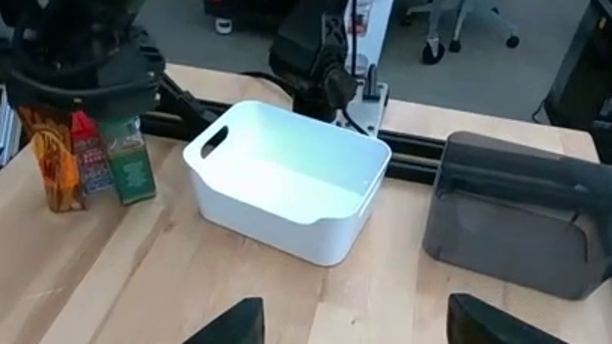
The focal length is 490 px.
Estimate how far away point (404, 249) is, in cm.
53.8
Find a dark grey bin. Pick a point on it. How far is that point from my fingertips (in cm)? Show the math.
Where the fingertips would meet: at (352, 316), depth ≈ 10.9 cm
Dark grey bin: at (532, 219), depth ≈ 48.9 cm
Ahead = object depth − fingertip depth = 48.9 − 10.9 = 38.0 cm
Right of the fingertips ≈ 21.8 cm
Down from the fingertips ≈ -3.2 cm
Distance = √(ahead² + right² + down²) = √(38.0² + 21.8² + (-3.2)²) = 43.9 cm
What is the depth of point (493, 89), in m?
2.45
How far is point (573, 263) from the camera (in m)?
0.47
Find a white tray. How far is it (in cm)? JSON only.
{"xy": [288, 178], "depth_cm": 60.8}
